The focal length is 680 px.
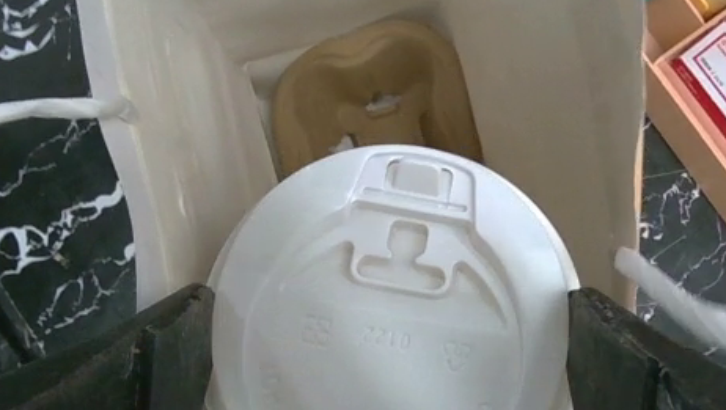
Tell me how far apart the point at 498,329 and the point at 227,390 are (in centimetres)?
5.9

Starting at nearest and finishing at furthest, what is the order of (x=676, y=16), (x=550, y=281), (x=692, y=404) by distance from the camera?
(x=692, y=404), (x=550, y=281), (x=676, y=16)

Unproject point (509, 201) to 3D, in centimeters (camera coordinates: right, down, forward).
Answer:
(3.2, -0.1, 14.5)

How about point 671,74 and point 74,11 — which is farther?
point 74,11

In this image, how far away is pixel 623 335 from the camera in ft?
0.35

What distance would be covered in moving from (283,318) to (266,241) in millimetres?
17

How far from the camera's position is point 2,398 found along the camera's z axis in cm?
8.7

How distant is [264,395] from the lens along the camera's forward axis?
14.6 centimetres

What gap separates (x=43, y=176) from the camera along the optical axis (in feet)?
1.38

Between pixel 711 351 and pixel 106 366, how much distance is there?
41.0cm

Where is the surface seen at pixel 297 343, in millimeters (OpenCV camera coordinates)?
(-14, 30, 147)

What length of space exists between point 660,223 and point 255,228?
34.1 centimetres

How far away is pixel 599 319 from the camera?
0.388 ft

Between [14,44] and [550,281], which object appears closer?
[550,281]

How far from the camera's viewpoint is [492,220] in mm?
145

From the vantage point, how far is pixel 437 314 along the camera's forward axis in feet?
0.48

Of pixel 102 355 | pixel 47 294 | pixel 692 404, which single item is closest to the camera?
pixel 692 404

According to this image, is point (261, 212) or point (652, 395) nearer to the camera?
point (652, 395)

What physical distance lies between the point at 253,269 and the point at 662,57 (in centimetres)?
32.0

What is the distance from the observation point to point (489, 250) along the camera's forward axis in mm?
144

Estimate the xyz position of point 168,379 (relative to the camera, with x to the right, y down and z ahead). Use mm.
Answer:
(-33, 30, 120)

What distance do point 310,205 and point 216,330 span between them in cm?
3.3

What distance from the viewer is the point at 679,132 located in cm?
39.8
